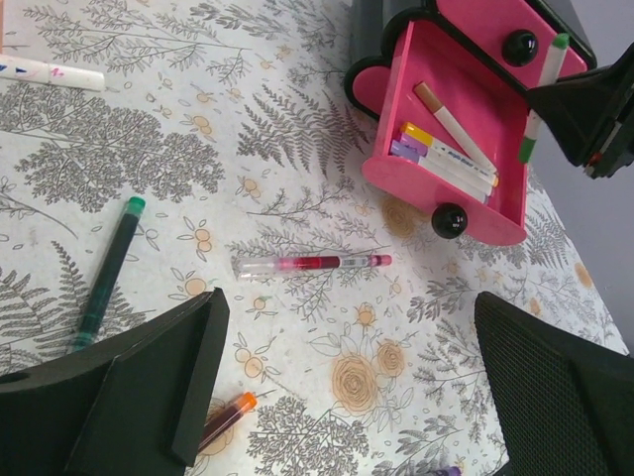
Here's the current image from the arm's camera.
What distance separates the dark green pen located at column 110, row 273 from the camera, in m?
Approximately 0.238 meters
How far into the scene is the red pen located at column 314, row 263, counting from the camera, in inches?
Approximately 12.5 inches
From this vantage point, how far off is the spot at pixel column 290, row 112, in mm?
Approximately 390 millimeters
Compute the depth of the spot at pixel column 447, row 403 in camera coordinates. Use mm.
Approximately 337 millimeters
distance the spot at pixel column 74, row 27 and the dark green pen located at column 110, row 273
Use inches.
Approximately 7.2 inches
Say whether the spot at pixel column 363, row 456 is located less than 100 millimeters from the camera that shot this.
No
